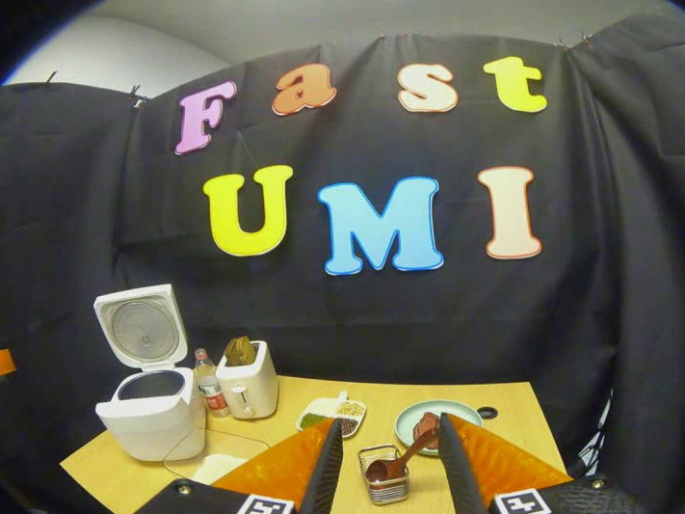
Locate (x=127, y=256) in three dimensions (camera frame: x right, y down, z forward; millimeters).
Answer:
(-871, -37, 1021)

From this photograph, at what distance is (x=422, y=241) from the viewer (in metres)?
0.851

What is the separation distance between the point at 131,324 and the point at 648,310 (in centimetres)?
133.7

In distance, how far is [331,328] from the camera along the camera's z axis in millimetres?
937

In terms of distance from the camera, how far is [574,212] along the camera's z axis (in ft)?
2.344

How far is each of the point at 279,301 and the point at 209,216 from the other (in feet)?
1.320

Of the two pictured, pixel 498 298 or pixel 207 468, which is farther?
pixel 498 298

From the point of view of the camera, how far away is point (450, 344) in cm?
84.4

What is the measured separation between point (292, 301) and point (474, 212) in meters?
0.625

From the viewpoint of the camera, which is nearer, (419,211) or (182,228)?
(419,211)

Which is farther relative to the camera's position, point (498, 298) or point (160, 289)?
point (498, 298)

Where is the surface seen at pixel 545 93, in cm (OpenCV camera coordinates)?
(62.6, -65.0, 71.3)

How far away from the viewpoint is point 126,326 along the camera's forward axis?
644mm

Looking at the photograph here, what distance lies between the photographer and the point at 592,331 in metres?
0.658

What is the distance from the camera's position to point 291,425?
0.659m

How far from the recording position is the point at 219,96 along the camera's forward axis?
954 mm

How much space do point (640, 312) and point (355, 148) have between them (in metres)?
0.960
